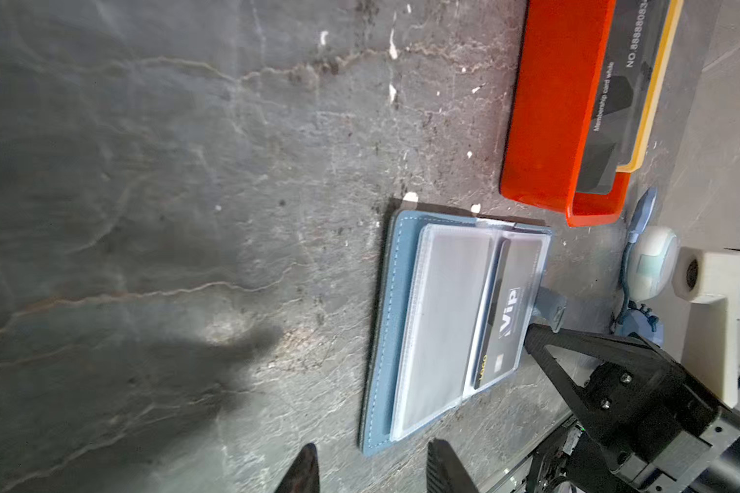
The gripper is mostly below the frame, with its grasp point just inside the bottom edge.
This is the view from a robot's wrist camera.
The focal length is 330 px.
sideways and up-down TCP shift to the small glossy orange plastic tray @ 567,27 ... right 8.5 cm and up 11.5 cm
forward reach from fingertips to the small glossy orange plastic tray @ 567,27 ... 11.0 cm
